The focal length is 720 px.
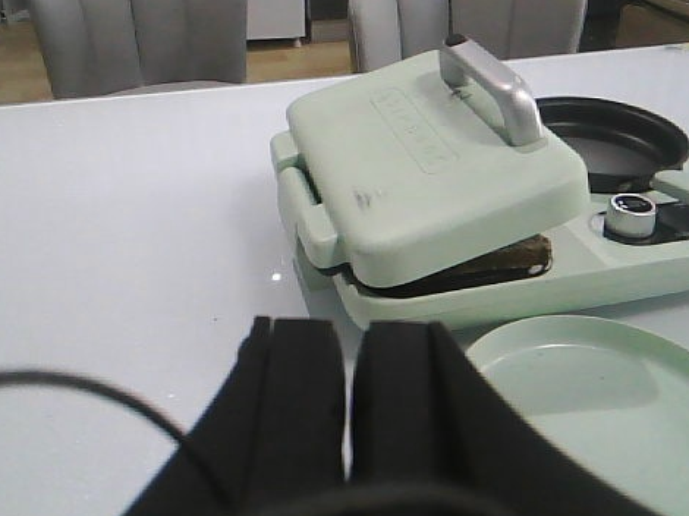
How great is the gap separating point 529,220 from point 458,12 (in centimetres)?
110.7

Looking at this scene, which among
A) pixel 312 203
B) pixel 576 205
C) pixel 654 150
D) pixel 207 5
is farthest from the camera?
pixel 207 5

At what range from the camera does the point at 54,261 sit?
0.598 metres

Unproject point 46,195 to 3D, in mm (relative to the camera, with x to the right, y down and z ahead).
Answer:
(-283, -60, 690)

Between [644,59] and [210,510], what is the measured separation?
1093mm

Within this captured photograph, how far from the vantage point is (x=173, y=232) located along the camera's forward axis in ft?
2.085

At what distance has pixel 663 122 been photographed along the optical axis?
2.097ft

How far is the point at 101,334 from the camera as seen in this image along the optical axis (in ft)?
1.712

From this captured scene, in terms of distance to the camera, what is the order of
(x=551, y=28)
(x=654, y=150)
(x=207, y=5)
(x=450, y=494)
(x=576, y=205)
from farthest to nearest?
1. (x=207, y=5)
2. (x=551, y=28)
3. (x=654, y=150)
4. (x=576, y=205)
5. (x=450, y=494)

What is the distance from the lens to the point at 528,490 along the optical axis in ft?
0.239

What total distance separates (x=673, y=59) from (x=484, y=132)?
26.56 inches

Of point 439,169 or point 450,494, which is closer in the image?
point 450,494

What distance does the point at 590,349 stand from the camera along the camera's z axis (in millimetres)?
496

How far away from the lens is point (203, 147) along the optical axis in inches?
30.64

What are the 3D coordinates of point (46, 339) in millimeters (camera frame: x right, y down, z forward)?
(-209, 56, 519)

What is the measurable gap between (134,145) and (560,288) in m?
0.495

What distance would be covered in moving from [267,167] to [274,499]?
0.675m

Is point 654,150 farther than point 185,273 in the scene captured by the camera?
Yes

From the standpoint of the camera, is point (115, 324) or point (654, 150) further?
point (654, 150)

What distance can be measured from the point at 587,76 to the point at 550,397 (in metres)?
0.635

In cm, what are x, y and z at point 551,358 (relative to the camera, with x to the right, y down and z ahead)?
(14.0, 6.7, 49.0)

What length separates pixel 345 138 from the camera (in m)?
0.544

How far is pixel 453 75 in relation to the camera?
0.558 metres
